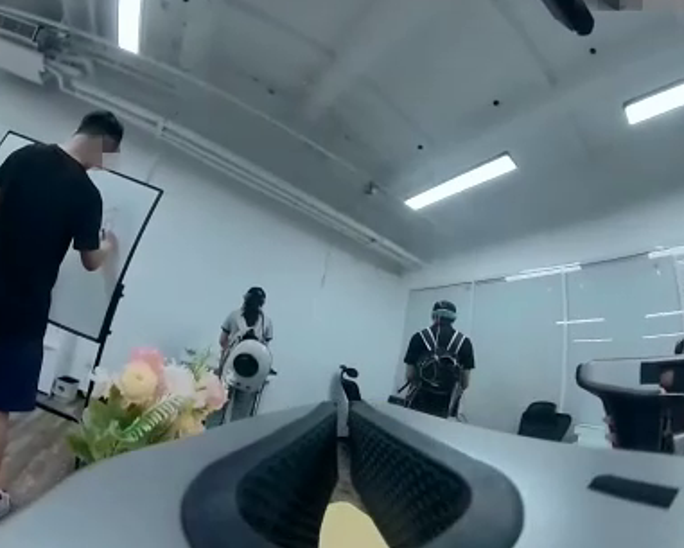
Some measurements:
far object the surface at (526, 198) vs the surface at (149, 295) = the surface at (526, 198)
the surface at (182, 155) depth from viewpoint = 2.82 m
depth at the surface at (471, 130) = 2.73 m
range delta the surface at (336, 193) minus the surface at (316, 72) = 1.30 m
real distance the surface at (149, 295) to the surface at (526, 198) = 4.52 m
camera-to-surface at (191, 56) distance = 2.35 m
